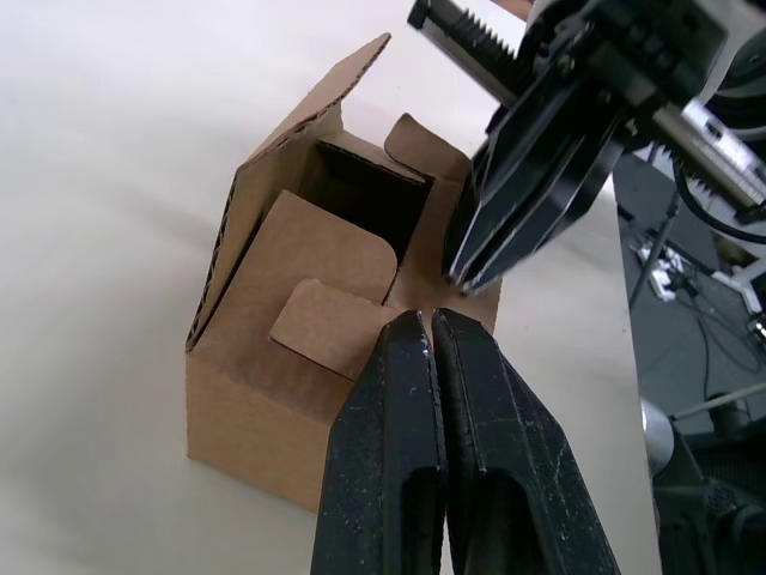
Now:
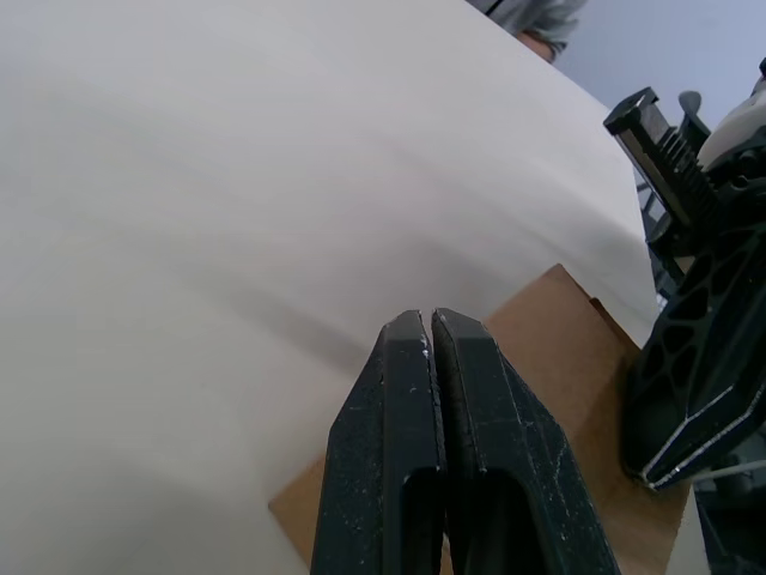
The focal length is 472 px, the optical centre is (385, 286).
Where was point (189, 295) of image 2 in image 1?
[136, 264]
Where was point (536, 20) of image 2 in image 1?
out of view
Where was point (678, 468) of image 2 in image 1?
moved
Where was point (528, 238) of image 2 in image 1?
hidden
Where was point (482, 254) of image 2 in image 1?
hidden
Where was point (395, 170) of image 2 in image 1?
hidden
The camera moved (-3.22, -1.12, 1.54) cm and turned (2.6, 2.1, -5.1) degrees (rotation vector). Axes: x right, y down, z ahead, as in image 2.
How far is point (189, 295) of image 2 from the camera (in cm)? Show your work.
In image 1: (136, 264)
Lens distortion: small
Without the rotation = (136, 264) rotated by (-2.6, -2.1, 5.1) degrees = (116, 262)
Parallax in x = 116 - 189 = -73 px
Pixels from centre = 116 - 385 = -269 px
Depth = (focal length · move right - pixels from centre · move ahead) / parallax = (472 · (-3.22) - (-269) · 1.54) / (-73) = (-1519.84 - (-414.26)) / (-73) = -1105.58 / (-73) = 15.1 cm
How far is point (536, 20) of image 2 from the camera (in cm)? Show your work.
In image 1: out of view, so can't triangulate
Estimated depth ≈ 94.1 cm
